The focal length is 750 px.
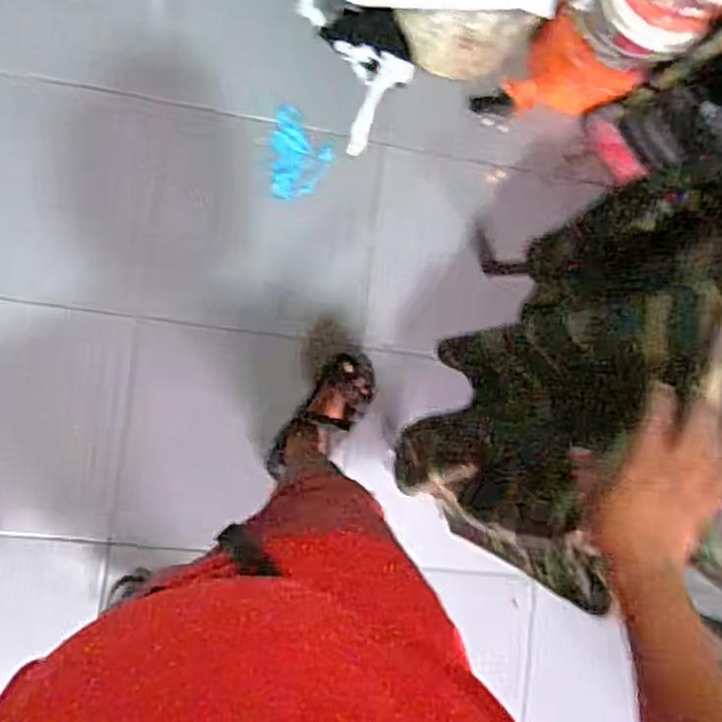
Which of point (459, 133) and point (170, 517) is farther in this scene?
point (459, 133)

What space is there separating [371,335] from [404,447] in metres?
0.25

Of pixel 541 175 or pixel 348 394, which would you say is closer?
pixel 348 394

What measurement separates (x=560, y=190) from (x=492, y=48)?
0.31 metres

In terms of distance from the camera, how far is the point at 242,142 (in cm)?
142.6

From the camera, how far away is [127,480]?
1.32 m

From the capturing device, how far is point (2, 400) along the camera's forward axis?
1.30 m

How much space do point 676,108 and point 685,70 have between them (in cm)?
7.2

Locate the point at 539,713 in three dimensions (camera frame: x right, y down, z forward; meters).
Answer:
(0.329, 0.651, 1.384)

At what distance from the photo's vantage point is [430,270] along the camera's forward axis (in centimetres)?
141.7

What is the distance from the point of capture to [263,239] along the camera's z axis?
1395 millimetres

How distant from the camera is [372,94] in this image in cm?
143.5

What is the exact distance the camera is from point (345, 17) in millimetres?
1413

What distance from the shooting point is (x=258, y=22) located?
144.2 centimetres

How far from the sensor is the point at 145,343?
134.5cm

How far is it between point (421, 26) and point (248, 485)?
0.87m

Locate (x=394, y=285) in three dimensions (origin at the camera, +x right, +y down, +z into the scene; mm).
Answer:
(64, -142, 1415)

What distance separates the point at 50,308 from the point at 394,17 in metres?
0.81

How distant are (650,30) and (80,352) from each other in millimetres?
1082

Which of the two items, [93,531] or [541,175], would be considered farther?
[541,175]

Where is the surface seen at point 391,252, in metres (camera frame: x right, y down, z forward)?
(0.057, -0.206, 1.420)
